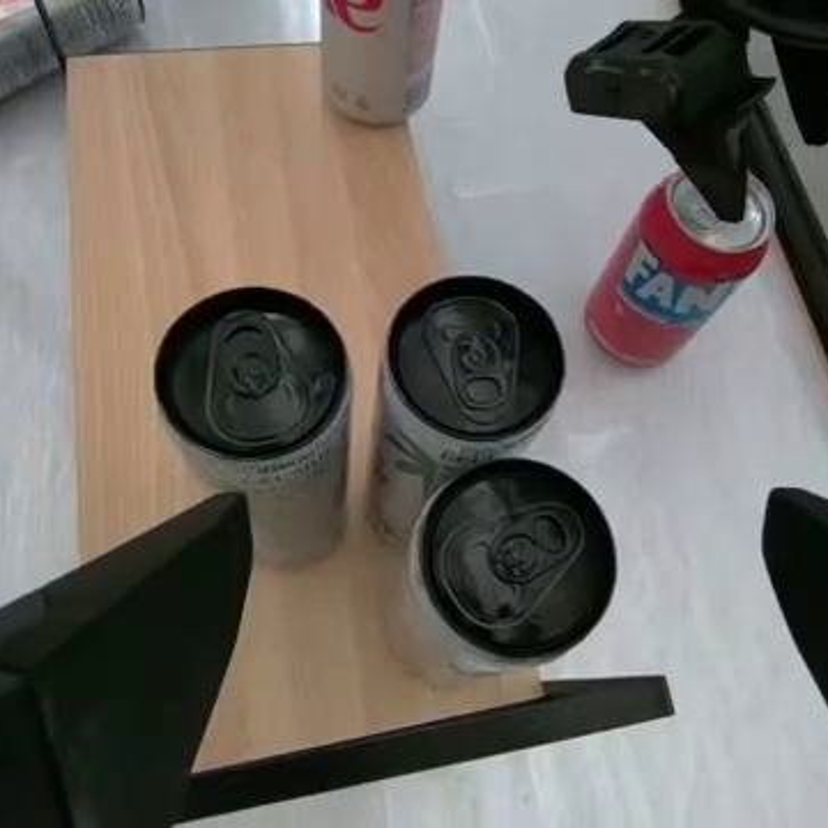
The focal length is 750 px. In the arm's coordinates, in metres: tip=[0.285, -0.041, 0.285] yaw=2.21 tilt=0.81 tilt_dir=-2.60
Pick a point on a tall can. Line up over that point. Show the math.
Tall can: at (686, 256)
Where the gripper would land: (438, 647)
Offset right in the picture ~ 0.125 m
Offset up in the picture ~ 0.193 m
Picture right, in the arm's axes = (cos(yaw), sin(yaw)) = (cos(2.21), sin(2.21)) = (-0.597, 0.803)
Picture up, in the arm's axes = (-sin(yaw), cos(yaw)) = (-0.803, -0.597)
Move = offset right * picture right + offset up * picture up = 0.125 * (-0.597, 0.803) + 0.193 * (-0.803, -0.597) = (-0.230, -0.015) m
Goal = tip + move = (0.285, -0.041) + (-0.230, -0.015) = (0.055, -0.056) m
Distance to move = sqrt((-0.230)**2 + (-0.015)**2) = 0.230 m
Lined up before moving (within 0.02 m)? 0.230 >= 0.02, so no
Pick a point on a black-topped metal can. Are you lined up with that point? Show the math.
Black-topped metal can: at (514, 560)
Where the gripper would land: (438, 647)
Offset right in the picture ~ 0.018 m
Offset up in the picture ~ 0.021 m
Picture right, in the arm's axes = (cos(yaw), sin(yaw)) = (cos(2.21), sin(2.21)) = (-0.597, 0.803)
Picture up, in the arm's axes = (-sin(yaw), cos(yaw)) = (-0.803, -0.597)
Move = offset right * picture right + offset up * picture up = 0.018 * (-0.597, 0.803) + 0.021 * (-0.803, -0.597) = (-0.028, 0.002) m
Goal = tip + move = (0.285, -0.041) + (-0.028, 0.002) = (0.257, -0.039) m
Distance to move = sqrt((-0.028)**2 + 0.002**2) = 0.028 m
Lined up (within 0.02 m)? 0.028 >= 0.02, so no
